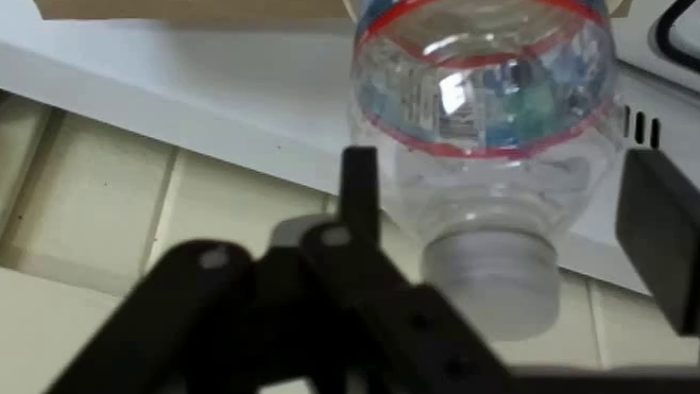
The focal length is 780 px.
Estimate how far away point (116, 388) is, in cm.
9.0
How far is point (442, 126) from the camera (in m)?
0.169
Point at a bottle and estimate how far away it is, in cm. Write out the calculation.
Position in the image: (483, 40)
Opposite edges: (352, 120), (615, 102)
Size in pixels = sqrt((615 - 352)^2 + (120 - 102)^2) = 264 px
Real size: about 5.9 cm
Distance from the camera = focal length * real size / size in pixels = 780 * 5.9 / 264 = 17.4 cm
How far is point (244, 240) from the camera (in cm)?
38.3
